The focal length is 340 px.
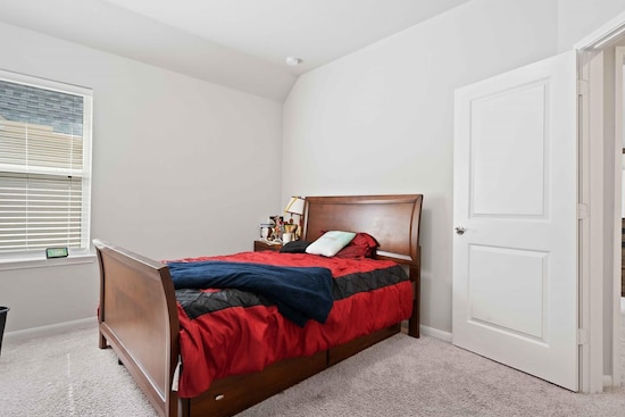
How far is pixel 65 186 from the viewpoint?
3.06 metres

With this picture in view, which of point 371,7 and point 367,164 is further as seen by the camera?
point 367,164

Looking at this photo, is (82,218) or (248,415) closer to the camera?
(248,415)

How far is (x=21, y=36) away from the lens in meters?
2.78

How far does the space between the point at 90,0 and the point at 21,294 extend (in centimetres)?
244

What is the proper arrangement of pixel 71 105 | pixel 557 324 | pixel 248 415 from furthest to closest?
1. pixel 71 105
2. pixel 557 324
3. pixel 248 415

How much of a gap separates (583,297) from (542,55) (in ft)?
5.31

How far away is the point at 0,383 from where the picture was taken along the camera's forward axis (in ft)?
6.75

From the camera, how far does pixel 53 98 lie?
2984 millimetres

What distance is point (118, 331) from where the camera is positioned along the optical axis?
2.15m

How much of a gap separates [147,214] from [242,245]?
1.18 metres

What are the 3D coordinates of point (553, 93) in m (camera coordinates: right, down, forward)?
(1.51, -0.72, 2.07)

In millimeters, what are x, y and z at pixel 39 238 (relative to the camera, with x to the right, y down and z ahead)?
(-2346, 254, 2928)

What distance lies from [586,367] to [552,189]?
1071 millimetres

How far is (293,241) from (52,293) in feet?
7.17

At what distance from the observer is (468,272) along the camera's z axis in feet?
8.32

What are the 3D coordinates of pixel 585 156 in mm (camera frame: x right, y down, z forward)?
(1626, -310, 1963)

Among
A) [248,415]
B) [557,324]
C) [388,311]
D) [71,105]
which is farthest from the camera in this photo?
[71,105]

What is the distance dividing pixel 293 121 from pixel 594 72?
313 centimetres

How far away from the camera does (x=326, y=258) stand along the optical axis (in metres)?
2.98

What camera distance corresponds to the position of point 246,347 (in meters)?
1.62

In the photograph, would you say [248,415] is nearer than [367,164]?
Yes

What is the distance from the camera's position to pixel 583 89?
6.50ft
